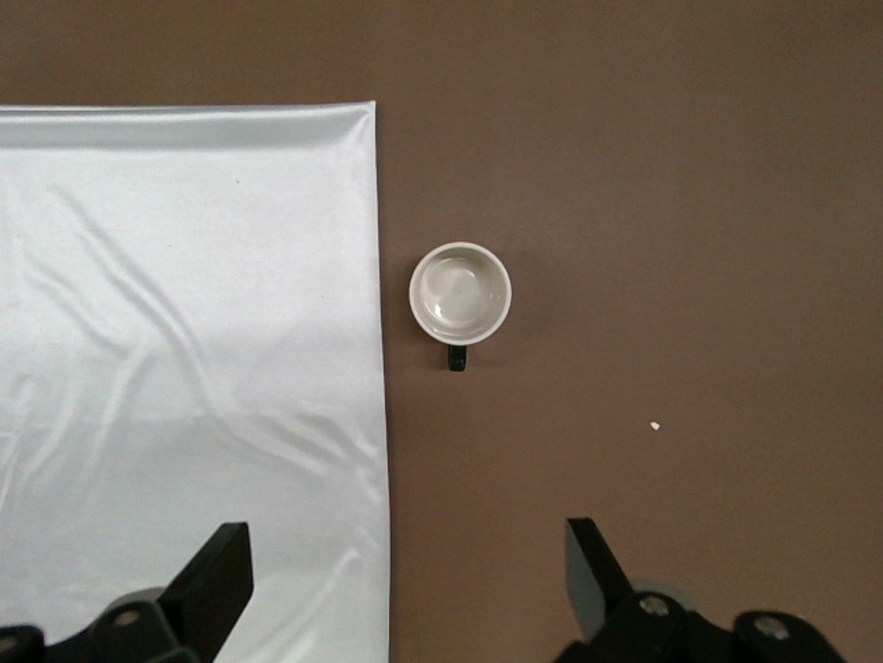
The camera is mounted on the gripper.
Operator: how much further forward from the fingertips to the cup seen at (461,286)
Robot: about 42.5 centimeters
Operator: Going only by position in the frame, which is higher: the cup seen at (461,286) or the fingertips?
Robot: the cup seen at (461,286)
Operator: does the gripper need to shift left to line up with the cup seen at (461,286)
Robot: no
